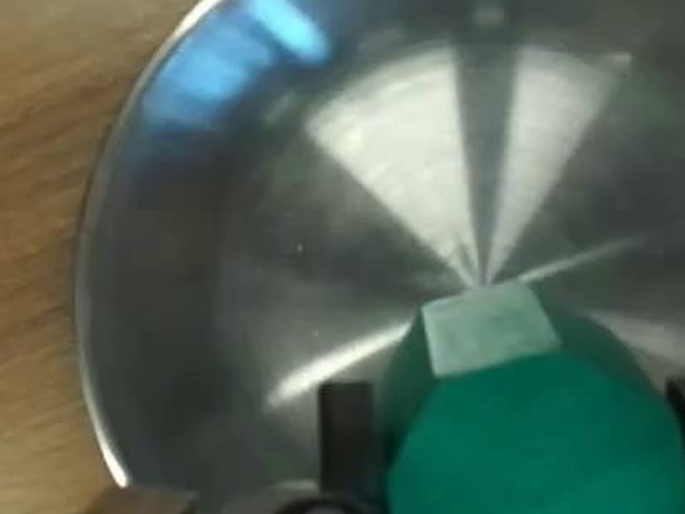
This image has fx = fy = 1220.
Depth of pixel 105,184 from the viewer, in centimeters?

20.5 centimeters.

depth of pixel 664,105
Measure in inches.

8.0 inches.

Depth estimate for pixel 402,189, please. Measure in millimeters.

214 millimeters.

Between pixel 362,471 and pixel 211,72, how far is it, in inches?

3.4 inches.

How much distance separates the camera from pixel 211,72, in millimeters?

201 millimeters.

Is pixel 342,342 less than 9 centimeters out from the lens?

No.

